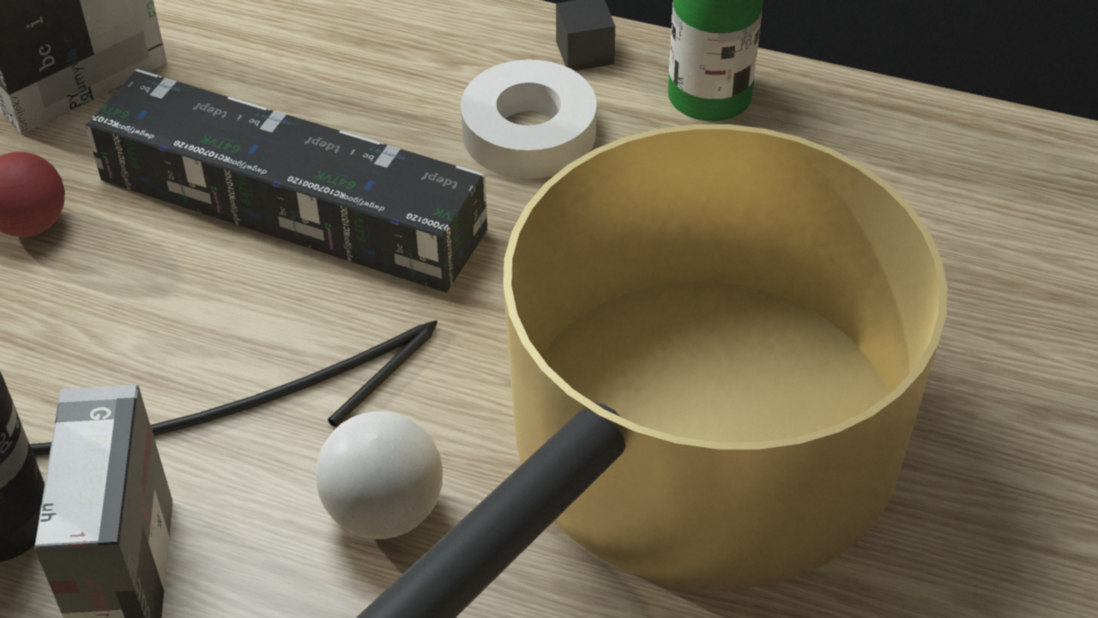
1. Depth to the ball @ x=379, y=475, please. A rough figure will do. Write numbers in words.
Six hundred forty-five millimetres.
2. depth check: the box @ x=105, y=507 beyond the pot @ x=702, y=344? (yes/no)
No.
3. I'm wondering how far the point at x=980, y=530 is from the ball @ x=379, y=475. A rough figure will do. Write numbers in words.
Two hundred forty-four millimetres.
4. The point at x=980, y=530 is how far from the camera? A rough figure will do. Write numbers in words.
Six hundred eighty-two millimetres.
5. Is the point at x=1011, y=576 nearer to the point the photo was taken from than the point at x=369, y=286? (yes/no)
Yes.
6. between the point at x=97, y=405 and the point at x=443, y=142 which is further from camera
The point at x=443, y=142.
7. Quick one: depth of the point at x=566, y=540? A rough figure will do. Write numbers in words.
Six hundred seventy-nine millimetres.
